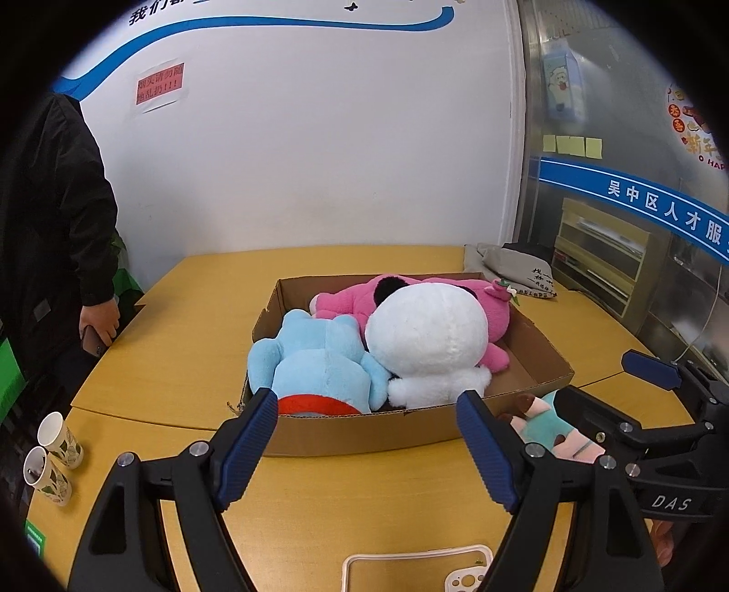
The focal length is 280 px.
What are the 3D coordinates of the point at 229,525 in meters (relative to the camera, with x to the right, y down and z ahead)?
(-0.148, 0.228, 0.213)

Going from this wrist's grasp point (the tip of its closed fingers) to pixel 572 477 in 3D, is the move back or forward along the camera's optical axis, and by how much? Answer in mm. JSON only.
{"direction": "back", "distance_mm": 72}

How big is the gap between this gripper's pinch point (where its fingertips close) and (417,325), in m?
0.197

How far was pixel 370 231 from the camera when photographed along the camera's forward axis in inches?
39.49

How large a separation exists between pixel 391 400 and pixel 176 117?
114.3 centimetres

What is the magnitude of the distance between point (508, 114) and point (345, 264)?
2.972 ft

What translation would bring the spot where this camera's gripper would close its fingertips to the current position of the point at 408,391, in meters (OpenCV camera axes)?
(0.051, 0.057, 0.196)

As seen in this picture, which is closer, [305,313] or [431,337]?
[431,337]

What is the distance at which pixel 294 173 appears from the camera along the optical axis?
856 mm

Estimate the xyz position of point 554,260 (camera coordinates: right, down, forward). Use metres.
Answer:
(0.742, -0.217, 0.915)

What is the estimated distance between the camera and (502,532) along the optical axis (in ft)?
0.691

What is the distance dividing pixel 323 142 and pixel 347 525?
1002mm

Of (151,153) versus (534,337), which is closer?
(534,337)

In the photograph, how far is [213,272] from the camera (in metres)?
0.793

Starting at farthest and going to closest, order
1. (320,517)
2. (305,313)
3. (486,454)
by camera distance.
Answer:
1. (305,313)
2. (320,517)
3. (486,454)

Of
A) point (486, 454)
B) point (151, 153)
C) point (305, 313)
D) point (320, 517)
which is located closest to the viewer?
point (486, 454)

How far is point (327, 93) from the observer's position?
722 mm

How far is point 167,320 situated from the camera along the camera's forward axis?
21.51 inches

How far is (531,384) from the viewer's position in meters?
0.407

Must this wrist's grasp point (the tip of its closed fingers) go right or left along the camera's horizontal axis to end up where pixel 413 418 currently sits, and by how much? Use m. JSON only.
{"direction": "right", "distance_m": 0.049}

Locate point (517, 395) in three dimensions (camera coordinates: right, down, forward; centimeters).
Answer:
(18.3, 9.8, 29.5)

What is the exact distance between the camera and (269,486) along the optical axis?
0.265 meters

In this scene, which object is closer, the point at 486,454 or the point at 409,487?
the point at 486,454

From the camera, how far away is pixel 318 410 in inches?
10.80

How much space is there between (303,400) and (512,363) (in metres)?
0.375

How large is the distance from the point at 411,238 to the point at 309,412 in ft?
2.915

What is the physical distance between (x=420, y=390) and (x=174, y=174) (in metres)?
1.082
